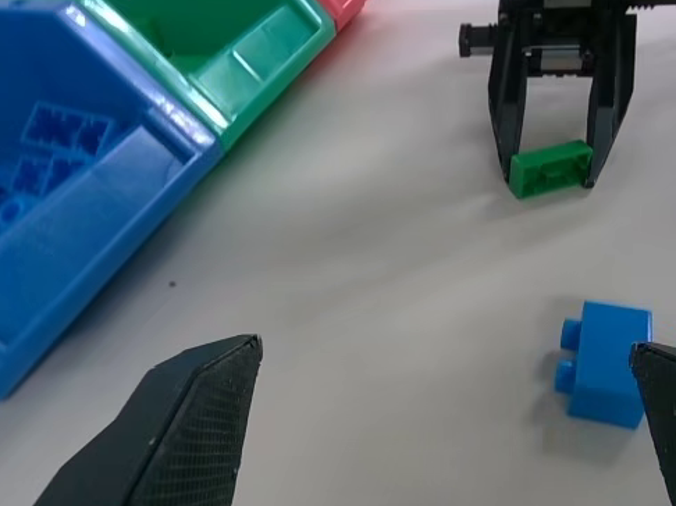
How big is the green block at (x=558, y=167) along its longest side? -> approximately 3.3 cm
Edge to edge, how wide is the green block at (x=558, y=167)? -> approximately 1.7 cm
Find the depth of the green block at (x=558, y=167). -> approximately 22.0 cm
